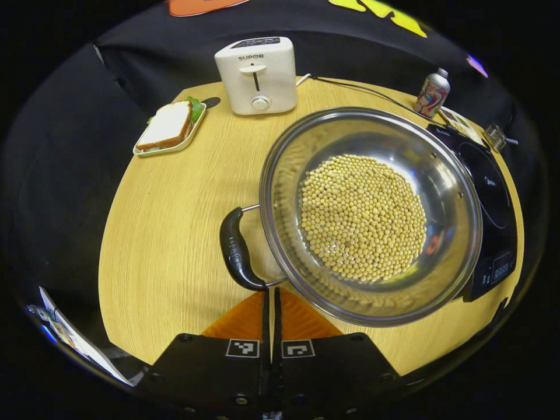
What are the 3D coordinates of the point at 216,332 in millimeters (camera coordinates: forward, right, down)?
(76, -34, 76)

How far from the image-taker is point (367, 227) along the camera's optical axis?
18.2 centimetres

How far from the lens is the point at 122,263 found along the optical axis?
18.0 centimetres

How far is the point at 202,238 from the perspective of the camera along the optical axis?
196 mm

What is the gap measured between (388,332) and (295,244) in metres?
0.167

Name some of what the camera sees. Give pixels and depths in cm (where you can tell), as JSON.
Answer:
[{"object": "induction cooktop", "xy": [487, 198]}, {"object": "light wood-grain table", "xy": [167, 233], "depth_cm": 19.9}]

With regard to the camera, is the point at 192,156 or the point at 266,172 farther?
the point at 192,156

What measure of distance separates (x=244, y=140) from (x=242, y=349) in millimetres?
271

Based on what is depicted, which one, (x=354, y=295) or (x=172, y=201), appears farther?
(x=172, y=201)

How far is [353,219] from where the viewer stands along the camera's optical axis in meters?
0.187

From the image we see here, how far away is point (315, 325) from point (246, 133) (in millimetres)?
279

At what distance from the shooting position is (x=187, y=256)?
0.187 metres

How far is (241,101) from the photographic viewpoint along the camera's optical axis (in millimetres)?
240

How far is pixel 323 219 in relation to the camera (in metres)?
0.189

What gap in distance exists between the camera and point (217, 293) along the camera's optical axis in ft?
0.557

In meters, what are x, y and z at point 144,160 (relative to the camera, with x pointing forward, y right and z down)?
(0.250, -0.232, -0.099)

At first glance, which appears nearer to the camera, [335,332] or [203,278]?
[335,332]

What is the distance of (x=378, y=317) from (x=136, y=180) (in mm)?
367
